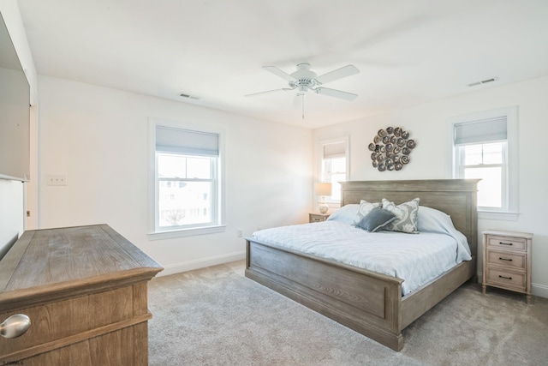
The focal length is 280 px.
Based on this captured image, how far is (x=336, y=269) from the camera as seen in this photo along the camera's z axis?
2525mm

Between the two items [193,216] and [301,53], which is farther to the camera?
[193,216]

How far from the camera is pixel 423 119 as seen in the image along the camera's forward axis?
13.1ft

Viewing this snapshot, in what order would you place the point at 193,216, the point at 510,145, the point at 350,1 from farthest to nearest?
the point at 193,216, the point at 510,145, the point at 350,1

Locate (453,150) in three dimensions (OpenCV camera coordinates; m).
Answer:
(2.42, -0.44, 3.74)

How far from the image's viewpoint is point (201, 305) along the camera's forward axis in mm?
2826

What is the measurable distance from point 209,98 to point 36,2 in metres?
2.06

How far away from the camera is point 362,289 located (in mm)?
2303

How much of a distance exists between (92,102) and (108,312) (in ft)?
10.8

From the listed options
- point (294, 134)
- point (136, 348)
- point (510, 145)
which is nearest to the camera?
point (136, 348)

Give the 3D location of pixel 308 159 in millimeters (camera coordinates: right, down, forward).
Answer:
(704, -487, 5633)

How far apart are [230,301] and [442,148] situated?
133 inches

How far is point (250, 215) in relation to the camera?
4.73m

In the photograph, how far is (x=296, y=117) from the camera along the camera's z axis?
4797 mm

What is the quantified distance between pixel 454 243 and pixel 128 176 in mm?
3951

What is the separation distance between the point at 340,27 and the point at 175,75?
5.94 ft

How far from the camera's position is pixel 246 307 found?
2.78 metres

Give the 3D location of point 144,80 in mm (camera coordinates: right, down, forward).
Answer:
(-1469, -1164, 3141)

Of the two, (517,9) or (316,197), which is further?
(316,197)

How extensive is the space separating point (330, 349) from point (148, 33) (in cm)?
282

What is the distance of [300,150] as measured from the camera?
548 centimetres

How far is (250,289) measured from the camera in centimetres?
324

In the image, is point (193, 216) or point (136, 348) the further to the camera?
point (193, 216)
